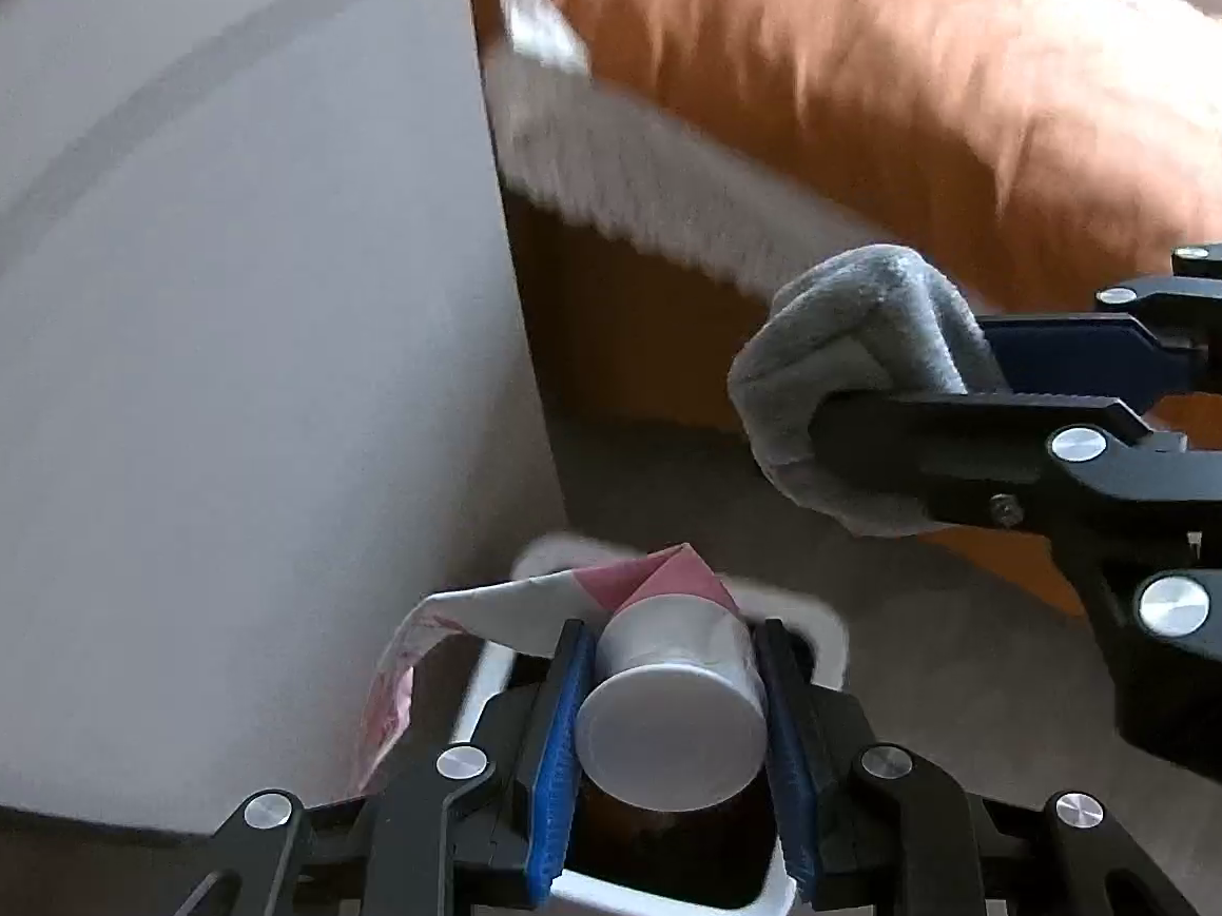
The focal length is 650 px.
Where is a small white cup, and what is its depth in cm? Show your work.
Pixel: (673, 717)
Opposite edges: (584, 703), (763, 703)
Size in the image = 763 - 584 = 179 px
Actual size ≈ 2.6 cm
Depth = focal length · actual size / size in the image = 650 · 2.6 / 179 = 9.4 cm
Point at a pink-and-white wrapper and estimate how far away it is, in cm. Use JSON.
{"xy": [526, 612], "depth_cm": 13.3}
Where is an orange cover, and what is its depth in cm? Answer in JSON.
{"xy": [907, 37], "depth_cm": 32.1}
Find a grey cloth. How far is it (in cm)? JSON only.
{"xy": [872, 317], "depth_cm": 7.9}
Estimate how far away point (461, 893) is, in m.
0.059
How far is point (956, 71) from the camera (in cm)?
30.9
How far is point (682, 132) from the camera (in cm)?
32.2
